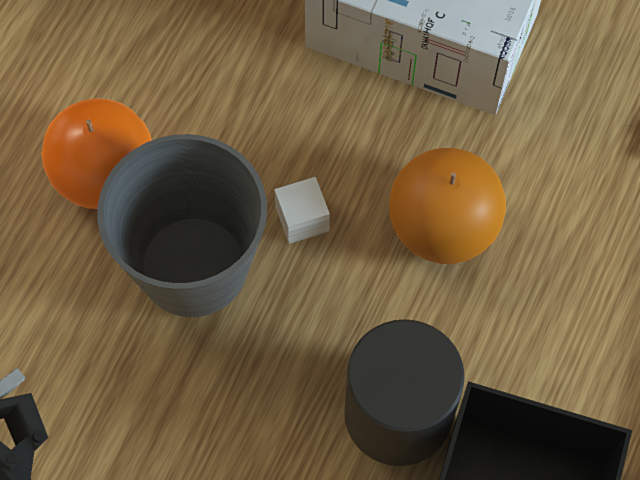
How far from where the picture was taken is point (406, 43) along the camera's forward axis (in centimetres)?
82.8

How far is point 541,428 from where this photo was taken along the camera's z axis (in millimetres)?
756

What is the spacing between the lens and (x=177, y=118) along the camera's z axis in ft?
2.818

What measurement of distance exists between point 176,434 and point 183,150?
15.2 cm

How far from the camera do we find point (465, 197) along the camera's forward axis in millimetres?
776

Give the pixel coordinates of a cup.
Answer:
(184, 221)

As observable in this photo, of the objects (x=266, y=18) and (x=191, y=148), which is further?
(x=266, y=18)

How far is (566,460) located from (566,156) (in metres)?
0.181

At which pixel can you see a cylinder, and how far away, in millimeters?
[402,391], 721 millimeters

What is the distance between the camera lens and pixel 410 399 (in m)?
0.720

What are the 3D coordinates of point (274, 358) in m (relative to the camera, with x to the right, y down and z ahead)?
(-0.025, 0.065, 0.801)

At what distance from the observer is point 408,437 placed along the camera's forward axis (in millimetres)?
725

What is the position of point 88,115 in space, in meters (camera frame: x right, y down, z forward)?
(-0.126, -0.068, 0.796)

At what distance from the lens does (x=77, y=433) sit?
2.571 feet

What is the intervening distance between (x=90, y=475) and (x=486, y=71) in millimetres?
310

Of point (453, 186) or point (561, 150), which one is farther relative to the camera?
point (561, 150)

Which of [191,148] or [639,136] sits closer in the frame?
[191,148]

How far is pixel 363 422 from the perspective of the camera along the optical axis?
2.400ft

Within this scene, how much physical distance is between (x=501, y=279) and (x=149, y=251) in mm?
198
